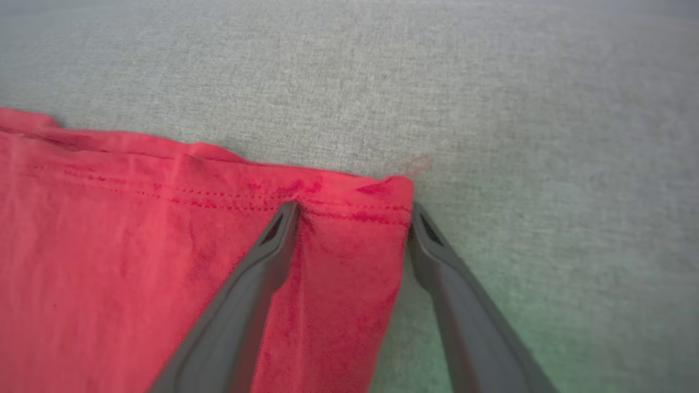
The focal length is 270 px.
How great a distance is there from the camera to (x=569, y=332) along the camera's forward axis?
0.271ft

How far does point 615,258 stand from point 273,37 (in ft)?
0.55

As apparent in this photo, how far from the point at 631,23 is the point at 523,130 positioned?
7.0 cm

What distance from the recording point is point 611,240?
8.6 cm

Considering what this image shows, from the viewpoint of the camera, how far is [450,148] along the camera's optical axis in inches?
3.96

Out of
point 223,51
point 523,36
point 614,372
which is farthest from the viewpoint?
point 223,51

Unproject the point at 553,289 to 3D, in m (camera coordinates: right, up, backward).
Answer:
(0.068, -0.032, -0.086)

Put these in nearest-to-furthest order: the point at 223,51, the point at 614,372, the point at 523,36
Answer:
1. the point at 614,372
2. the point at 523,36
3. the point at 223,51

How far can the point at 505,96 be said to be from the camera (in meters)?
0.10

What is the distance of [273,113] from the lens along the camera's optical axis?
4.62 inches

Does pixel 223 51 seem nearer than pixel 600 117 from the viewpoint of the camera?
No

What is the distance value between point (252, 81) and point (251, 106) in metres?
0.02

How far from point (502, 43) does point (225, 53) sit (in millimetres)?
130

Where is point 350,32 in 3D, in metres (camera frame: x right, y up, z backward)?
(0.001, 0.076, -0.124)

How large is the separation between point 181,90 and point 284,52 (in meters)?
0.06

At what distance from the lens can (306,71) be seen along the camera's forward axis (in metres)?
0.12

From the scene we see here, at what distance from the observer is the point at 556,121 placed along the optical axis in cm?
9.8

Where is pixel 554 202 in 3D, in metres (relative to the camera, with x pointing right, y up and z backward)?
(0.073, -0.003, -0.092)

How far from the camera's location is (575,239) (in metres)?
0.09

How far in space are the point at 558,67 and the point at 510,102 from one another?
2.4cm

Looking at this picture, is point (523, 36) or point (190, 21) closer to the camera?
point (523, 36)

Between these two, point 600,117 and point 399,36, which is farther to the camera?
point 399,36

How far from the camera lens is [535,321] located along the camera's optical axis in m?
0.09
